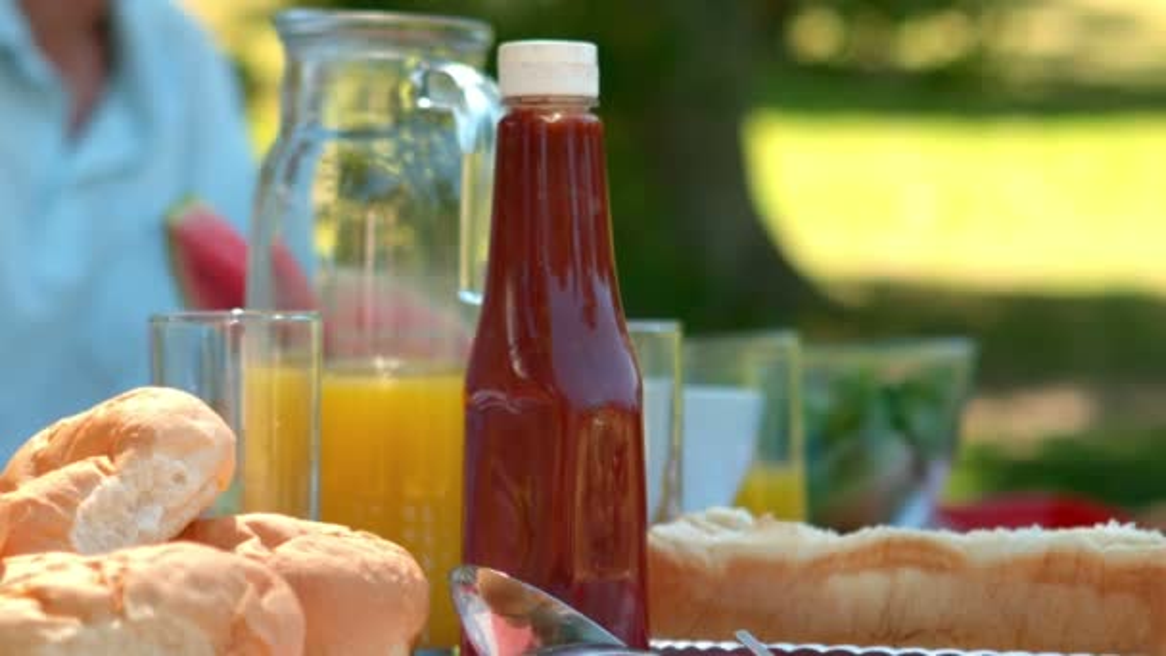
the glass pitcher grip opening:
3.9 in.
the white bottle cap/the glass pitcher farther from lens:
The glass pitcher.
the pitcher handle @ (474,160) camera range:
46.7 in.
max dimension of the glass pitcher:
10.3 in.
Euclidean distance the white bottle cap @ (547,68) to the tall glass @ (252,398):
6.7 in.
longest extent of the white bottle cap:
1.3 in.
